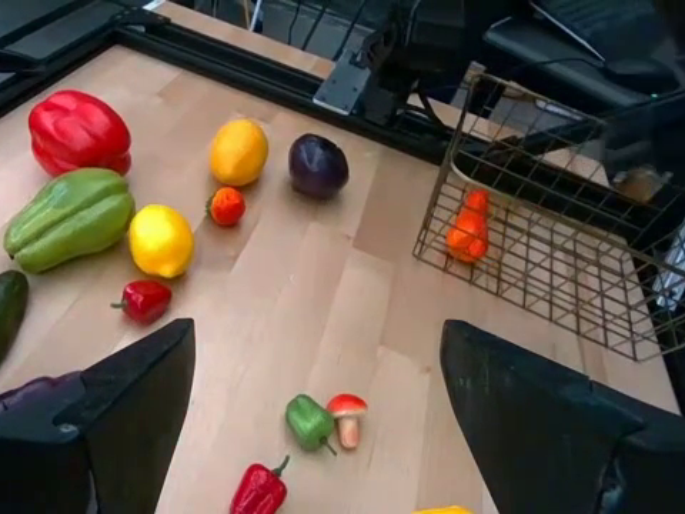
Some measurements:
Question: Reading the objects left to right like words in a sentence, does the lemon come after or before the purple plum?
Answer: before

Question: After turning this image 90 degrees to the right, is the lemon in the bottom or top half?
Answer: top

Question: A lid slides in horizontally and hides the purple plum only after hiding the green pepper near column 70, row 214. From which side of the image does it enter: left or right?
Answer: left

